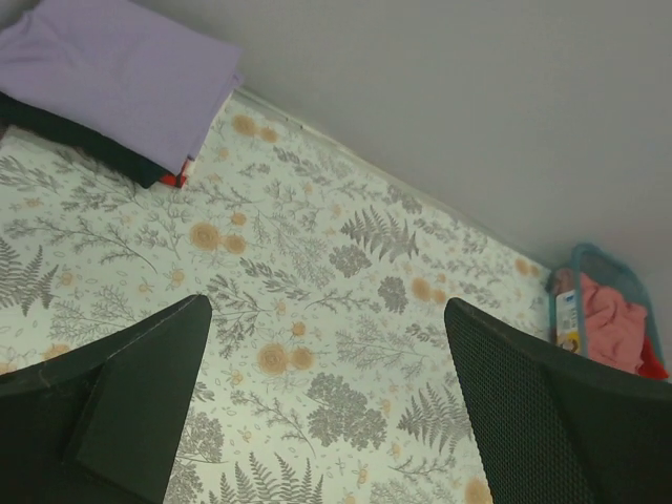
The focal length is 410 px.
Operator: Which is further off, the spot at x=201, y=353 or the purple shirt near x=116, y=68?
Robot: Comparing the spot at x=201, y=353 with the purple shirt near x=116, y=68, the object at greater depth is the purple shirt near x=116, y=68.
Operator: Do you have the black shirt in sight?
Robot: yes
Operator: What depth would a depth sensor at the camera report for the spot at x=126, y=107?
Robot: The spot at x=126, y=107 has a depth from the camera of 476 millimeters.
